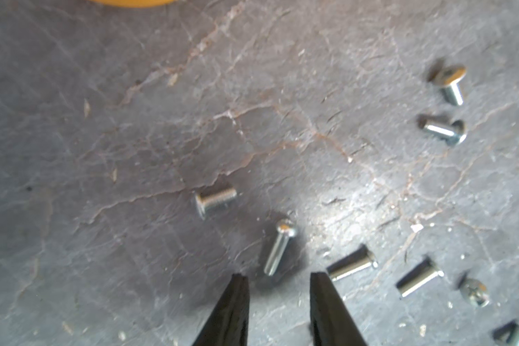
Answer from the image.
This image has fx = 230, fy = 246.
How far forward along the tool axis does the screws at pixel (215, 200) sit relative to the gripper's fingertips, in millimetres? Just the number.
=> 14
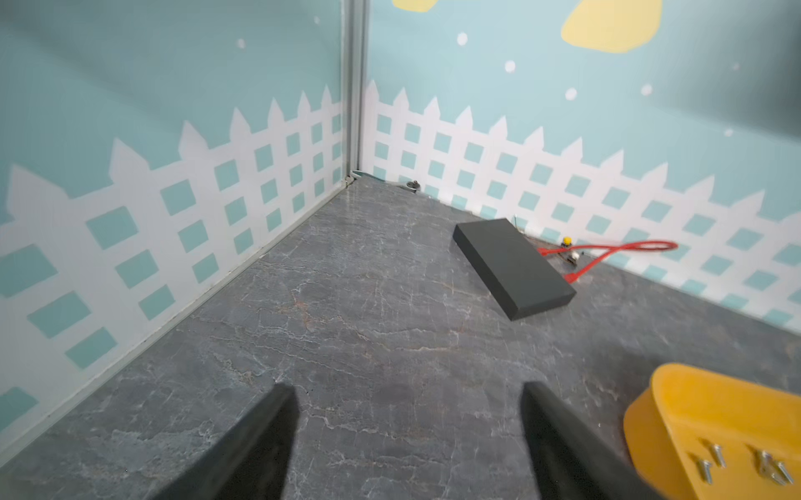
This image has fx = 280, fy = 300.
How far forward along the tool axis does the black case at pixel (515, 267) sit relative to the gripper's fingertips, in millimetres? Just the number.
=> 263
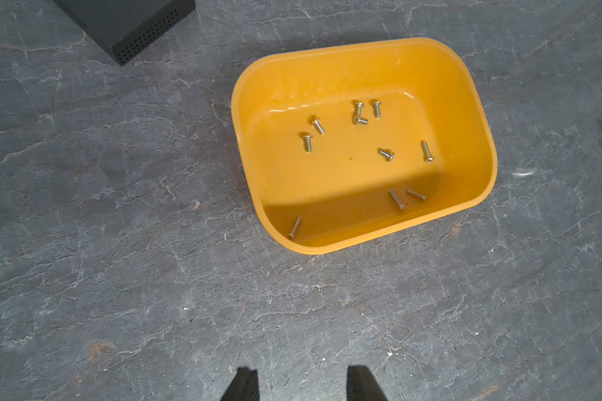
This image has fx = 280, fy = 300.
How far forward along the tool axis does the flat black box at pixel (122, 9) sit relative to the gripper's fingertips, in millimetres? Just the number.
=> 251
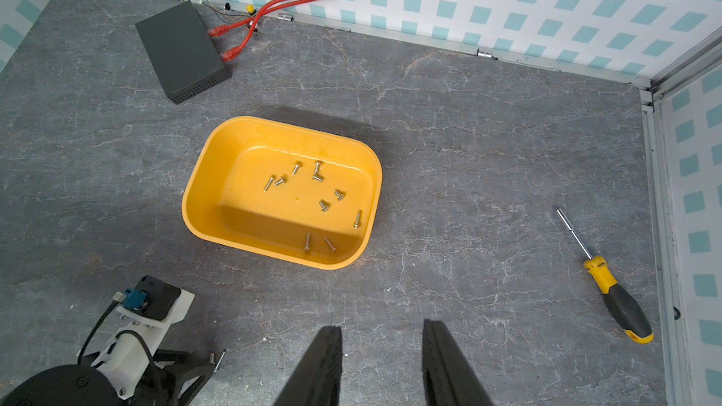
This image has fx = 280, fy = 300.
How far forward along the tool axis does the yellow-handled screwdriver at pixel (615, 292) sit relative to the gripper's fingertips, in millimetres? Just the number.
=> 216
